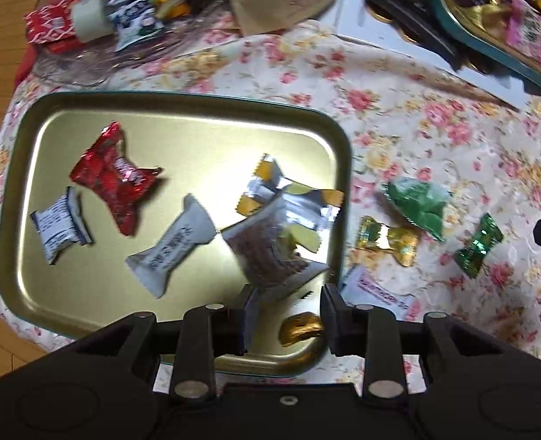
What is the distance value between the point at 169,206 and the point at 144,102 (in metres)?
0.094

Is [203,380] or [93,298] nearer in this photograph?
[203,380]

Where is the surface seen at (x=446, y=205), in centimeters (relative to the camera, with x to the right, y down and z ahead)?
(15.9, -1.3, 26.9)

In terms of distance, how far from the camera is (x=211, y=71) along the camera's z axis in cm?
26.6

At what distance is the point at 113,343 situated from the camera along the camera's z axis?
0.268ft

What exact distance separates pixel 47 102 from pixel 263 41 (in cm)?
21.0

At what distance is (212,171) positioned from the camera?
0.266m

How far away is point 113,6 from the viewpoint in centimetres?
25.7

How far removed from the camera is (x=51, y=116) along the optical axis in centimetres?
26.1

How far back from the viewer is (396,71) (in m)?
0.274

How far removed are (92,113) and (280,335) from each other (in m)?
0.259

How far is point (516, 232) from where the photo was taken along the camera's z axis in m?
0.266

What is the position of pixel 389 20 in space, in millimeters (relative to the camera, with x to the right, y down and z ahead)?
(122, -210, 285)

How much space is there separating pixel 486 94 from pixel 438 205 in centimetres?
14.9

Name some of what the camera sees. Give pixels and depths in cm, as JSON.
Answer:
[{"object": "gold candy", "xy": [388, 238], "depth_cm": 25.6}, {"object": "green packet", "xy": [417, 203], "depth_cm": 24.1}, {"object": "gold tin tray", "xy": [66, 280], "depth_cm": 25.3}, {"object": "small green candy", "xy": [479, 245], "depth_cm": 25.7}, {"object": "white-pink wrapper", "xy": [379, 296], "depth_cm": 24.6}]

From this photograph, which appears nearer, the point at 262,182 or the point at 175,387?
the point at 175,387

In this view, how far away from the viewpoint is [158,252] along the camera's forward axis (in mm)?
239
